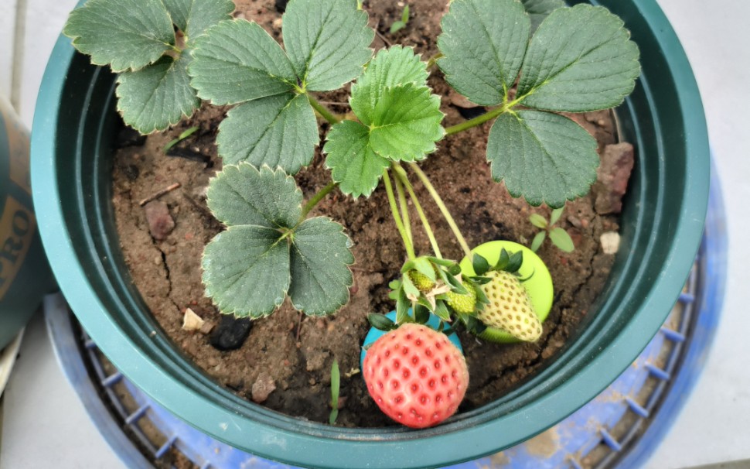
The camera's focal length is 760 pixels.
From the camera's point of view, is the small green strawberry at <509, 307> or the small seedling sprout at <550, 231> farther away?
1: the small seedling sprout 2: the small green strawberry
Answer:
1
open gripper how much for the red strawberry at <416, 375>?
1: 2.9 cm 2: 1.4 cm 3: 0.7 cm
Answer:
1
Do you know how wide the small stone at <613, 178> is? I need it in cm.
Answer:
1.1 cm
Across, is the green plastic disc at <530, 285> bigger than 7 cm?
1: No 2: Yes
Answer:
1
